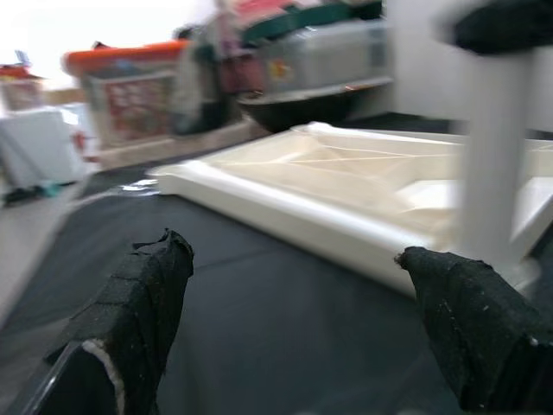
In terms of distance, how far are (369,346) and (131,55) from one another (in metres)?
1.07

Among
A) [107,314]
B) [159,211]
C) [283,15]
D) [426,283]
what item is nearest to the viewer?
[107,314]

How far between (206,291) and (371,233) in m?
0.15

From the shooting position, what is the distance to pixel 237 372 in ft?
0.72

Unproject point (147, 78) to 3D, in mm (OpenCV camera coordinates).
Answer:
(-387, -382, 1045)

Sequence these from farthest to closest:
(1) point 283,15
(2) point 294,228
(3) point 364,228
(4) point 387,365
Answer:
(1) point 283,15, (2) point 294,228, (3) point 364,228, (4) point 387,365

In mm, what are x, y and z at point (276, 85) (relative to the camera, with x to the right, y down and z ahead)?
(-5, -340, 985)

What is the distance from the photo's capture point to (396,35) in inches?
35.15

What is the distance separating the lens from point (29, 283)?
0.36 m

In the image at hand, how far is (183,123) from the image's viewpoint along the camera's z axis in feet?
3.60

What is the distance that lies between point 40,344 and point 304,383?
20.7 cm

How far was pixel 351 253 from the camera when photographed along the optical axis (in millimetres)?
301

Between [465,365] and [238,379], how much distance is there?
6.62 inches

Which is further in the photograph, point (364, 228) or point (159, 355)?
point (364, 228)

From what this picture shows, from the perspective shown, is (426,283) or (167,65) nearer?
(426,283)

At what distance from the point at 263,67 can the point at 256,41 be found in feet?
0.34

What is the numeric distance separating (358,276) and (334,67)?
706mm

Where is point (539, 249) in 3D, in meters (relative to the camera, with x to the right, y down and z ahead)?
(0.212, 0.035, 0.284)

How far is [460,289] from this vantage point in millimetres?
78

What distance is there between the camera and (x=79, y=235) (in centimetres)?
45.7

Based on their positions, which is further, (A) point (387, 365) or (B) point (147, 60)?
(B) point (147, 60)

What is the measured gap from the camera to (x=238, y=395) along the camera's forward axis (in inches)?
7.98

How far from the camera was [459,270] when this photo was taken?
0.262 feet
